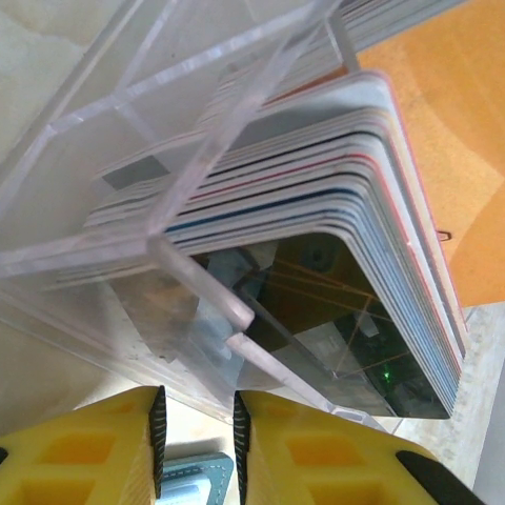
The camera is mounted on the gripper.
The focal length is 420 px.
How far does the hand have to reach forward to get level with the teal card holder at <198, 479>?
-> 0.010 meters
